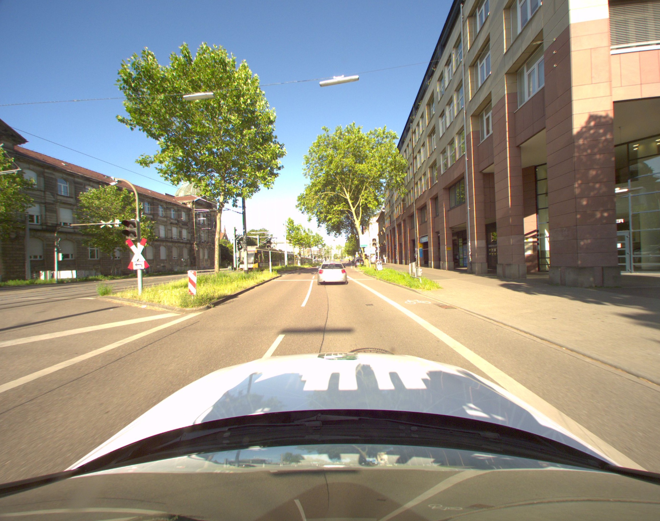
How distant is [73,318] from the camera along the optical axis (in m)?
6.70

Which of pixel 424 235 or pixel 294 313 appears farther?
pixel 424 235

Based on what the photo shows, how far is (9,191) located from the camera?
845 inches

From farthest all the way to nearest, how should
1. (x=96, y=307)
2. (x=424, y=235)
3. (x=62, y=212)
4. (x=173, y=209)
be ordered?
(x=173, y=209), (x=62, y=212), (x=424, y=235), (x=96, y=307)

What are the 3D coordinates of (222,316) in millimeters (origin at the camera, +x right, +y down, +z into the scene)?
(-3093, 1568, 6792)

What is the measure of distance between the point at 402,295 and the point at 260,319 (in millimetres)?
5906

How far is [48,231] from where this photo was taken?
108ft

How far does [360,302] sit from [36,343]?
25.6ft

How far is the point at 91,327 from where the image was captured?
19.2 ft

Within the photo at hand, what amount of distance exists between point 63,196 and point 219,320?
153ft

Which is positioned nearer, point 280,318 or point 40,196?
point 280,318

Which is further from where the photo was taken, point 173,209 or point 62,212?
point 173,209

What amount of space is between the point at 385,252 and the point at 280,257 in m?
31.9

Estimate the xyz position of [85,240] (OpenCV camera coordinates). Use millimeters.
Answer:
(-31605, -2295, 31396)

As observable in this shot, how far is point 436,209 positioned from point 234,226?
32135 millimetres

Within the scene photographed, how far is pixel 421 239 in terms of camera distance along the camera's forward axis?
30.8 m

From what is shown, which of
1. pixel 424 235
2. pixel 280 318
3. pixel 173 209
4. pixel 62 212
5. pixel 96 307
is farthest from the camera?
pixel 173 209

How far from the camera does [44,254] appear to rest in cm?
3258

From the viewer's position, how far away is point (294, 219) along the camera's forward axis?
4196cm

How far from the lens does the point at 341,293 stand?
36.8 ft

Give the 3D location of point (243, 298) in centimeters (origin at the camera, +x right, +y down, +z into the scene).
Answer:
(-371, 158, 1006)

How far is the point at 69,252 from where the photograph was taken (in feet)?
117

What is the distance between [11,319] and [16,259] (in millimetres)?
36025
